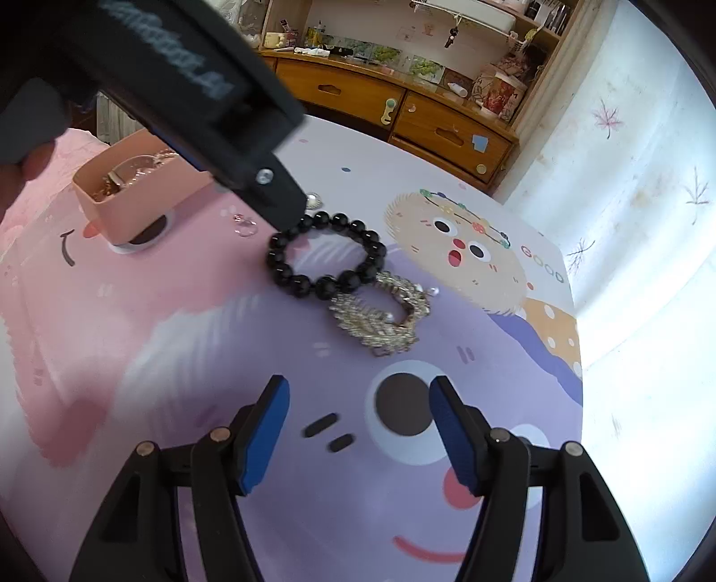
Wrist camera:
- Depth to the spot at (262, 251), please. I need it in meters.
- roughly 0.193 m
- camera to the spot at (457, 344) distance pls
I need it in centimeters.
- roughly 19.3 cm
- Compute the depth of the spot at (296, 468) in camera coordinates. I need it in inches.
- roughly 4.8 in
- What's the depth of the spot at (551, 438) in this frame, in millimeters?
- roughly 167 mm
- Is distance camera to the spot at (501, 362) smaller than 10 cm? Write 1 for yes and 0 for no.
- 0
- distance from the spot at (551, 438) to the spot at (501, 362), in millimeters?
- roughly 83 mm
